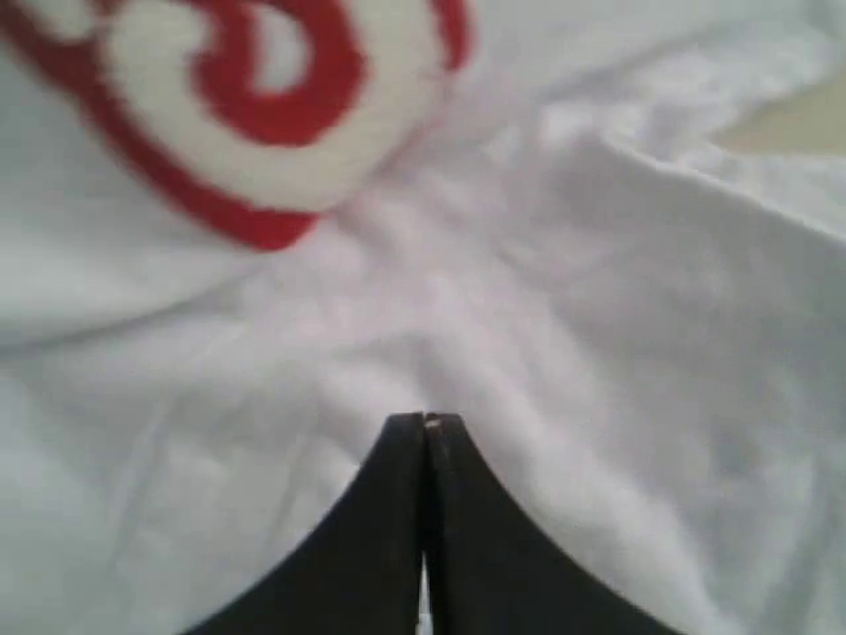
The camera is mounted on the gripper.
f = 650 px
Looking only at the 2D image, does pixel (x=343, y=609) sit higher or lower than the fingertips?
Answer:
Pixel (x=343, y=609) is lower in the 2D image.
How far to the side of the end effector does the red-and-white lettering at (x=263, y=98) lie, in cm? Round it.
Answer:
I'd say 4 cm to the left.
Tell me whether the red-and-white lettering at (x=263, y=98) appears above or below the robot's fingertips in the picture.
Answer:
In the picture, the red-and-white lettering at (x=263, y=98) is above the robot's fingertips.
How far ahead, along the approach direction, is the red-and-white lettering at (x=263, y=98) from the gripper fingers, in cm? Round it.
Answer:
About 9 cm.
